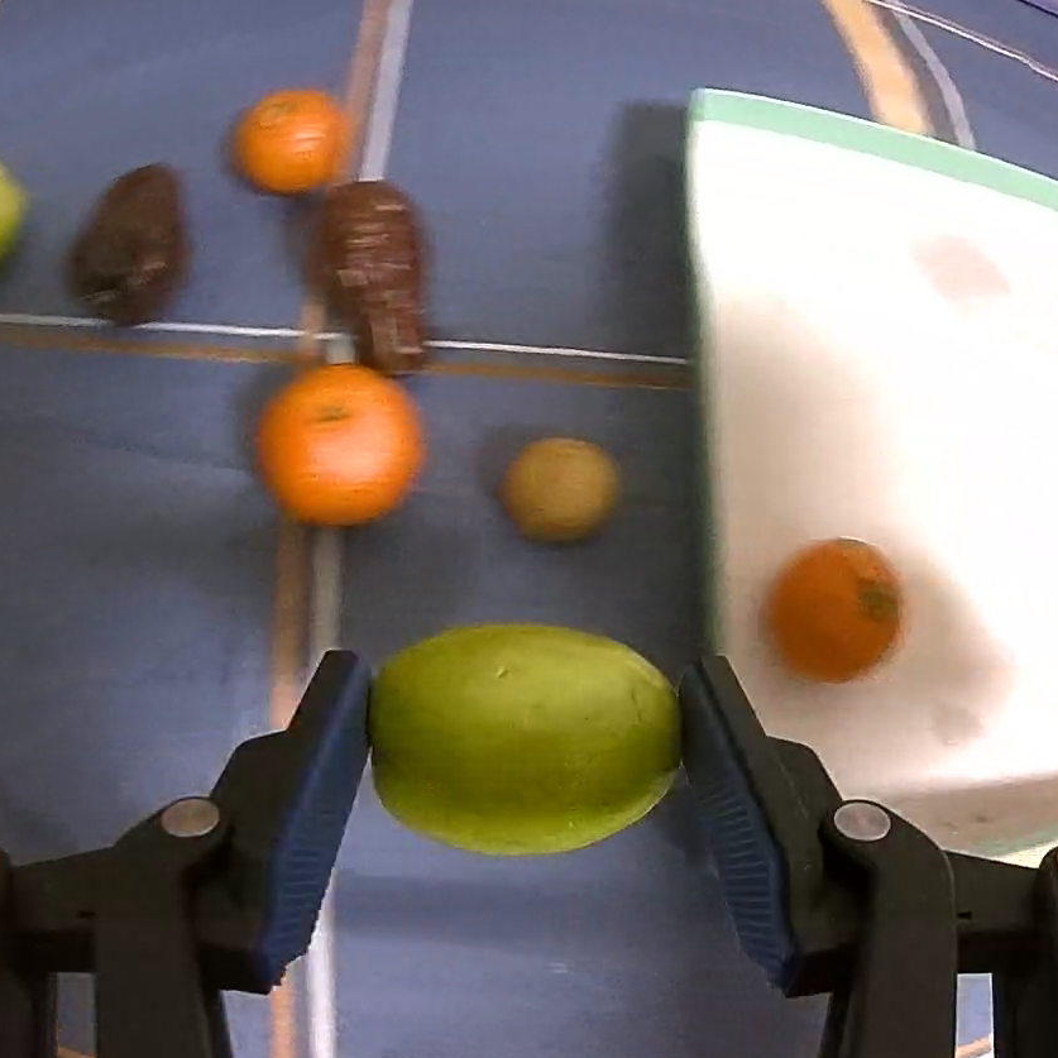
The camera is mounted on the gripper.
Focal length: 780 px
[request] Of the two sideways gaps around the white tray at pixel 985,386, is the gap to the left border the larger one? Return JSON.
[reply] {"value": "yes"}
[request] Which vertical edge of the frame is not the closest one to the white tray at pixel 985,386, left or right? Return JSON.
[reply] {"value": "left"}
